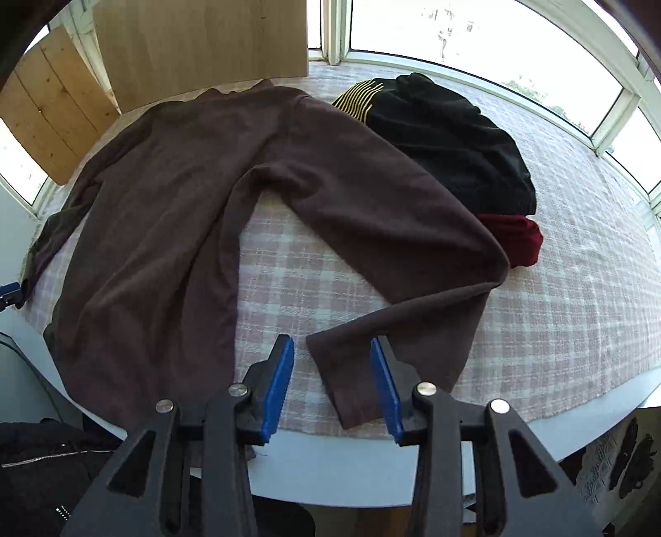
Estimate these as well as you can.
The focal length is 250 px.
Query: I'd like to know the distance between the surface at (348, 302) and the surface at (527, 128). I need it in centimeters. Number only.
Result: 62.1
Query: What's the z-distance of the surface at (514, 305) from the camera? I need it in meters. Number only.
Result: 0.233
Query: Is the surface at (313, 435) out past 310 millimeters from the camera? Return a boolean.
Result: false
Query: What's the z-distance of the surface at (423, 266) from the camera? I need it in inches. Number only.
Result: 9.5
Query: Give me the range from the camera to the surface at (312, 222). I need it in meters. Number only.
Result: 0.273
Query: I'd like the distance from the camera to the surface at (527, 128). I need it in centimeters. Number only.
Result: 40.3
